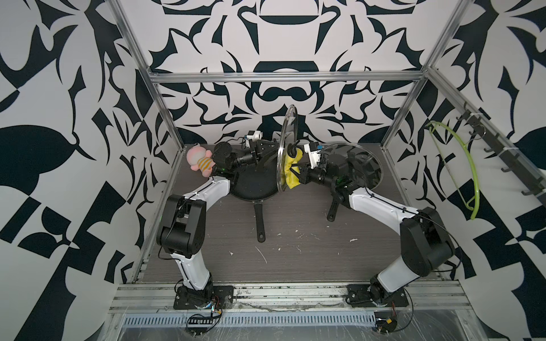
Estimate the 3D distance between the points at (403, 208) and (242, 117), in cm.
86.4
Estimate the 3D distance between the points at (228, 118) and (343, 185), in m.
0.715
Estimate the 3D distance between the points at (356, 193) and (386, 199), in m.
0.085
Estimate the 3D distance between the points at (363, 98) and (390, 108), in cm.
16.3
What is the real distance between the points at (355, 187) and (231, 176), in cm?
39.3
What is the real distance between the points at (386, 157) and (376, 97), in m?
0.370
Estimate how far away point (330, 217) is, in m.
0.830
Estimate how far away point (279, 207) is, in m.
0.986
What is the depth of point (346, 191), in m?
0.650
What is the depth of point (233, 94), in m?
1.037
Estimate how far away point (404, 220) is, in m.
0.486
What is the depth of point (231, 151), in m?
0.668
